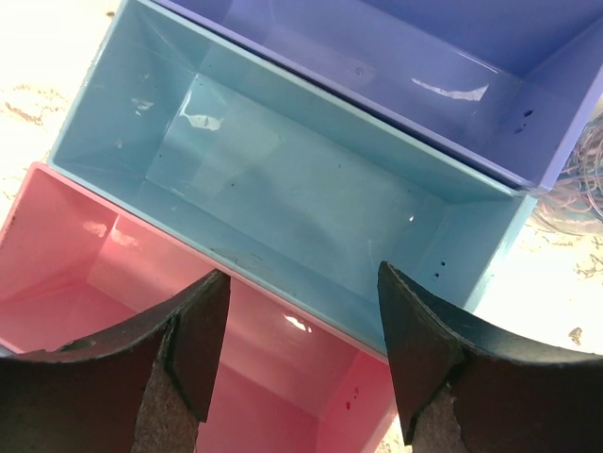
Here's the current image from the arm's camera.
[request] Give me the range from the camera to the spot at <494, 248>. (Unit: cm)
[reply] 13.1 cm
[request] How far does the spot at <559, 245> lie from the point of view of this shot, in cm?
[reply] 19.4 cm
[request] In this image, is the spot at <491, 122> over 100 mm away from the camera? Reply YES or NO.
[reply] YES
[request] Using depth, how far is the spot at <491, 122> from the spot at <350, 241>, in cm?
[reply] 9.7 cm
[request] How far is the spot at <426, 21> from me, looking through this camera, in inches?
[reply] 7.4 in
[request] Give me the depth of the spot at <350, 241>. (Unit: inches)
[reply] 8.0 in
